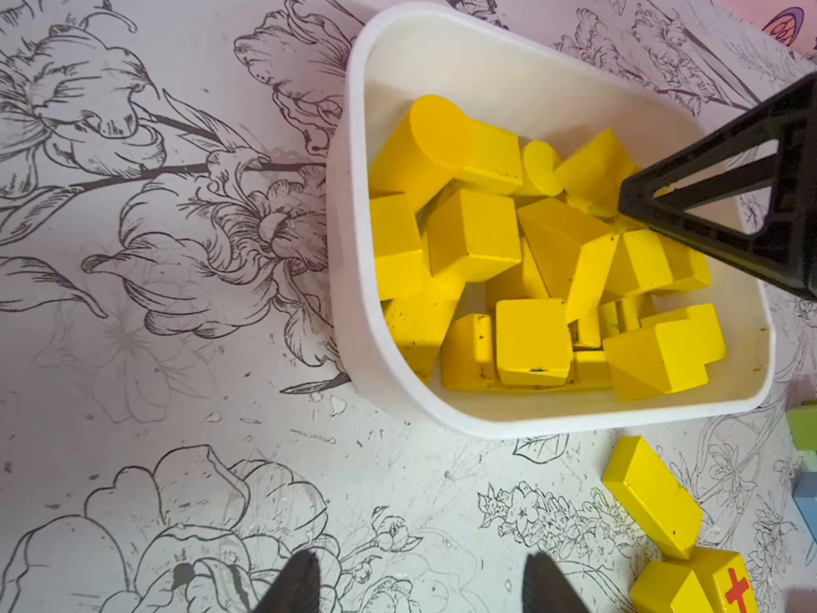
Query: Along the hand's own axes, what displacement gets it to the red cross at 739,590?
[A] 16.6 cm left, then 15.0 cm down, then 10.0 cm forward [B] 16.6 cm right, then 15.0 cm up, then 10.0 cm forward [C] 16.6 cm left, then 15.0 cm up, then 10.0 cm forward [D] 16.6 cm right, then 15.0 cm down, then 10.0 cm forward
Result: D
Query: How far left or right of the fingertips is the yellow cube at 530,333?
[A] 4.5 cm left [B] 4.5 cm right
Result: B
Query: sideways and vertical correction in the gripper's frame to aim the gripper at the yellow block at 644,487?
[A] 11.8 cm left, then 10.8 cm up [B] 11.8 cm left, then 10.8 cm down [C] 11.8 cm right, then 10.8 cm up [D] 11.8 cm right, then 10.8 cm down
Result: D
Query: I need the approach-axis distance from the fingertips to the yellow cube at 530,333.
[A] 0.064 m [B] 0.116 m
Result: B
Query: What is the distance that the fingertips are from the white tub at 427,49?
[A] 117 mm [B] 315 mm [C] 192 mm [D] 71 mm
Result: C
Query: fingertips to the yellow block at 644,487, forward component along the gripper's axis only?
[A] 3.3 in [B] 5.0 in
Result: B
